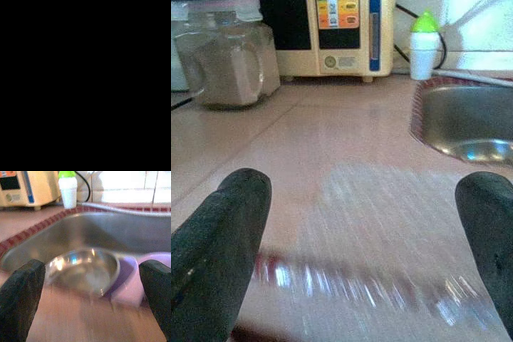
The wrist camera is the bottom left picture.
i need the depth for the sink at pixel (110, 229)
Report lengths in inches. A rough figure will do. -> 17 in
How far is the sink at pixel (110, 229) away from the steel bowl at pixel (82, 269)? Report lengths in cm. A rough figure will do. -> 15 cm
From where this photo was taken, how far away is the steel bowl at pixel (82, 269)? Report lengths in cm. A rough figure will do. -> 36 cm
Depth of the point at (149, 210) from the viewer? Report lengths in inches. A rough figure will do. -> 15 in
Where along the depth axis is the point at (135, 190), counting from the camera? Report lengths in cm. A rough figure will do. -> 43 cm
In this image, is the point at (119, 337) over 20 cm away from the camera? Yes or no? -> no
